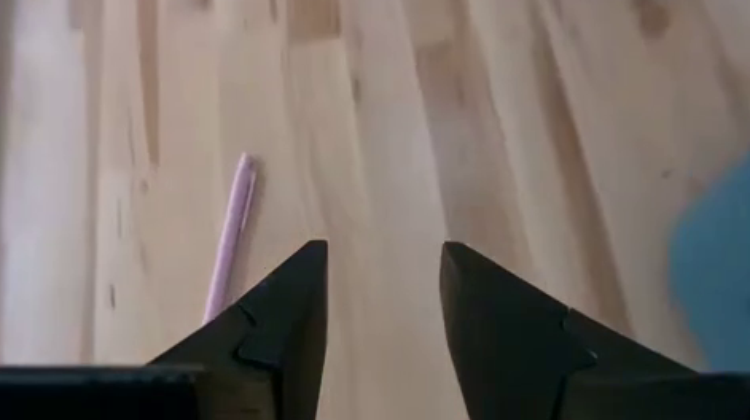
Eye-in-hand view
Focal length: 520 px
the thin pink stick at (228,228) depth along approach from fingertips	7.4 in
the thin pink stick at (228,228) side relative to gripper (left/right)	left
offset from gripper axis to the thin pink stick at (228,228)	left: 3.2 in, down: 3.2 in
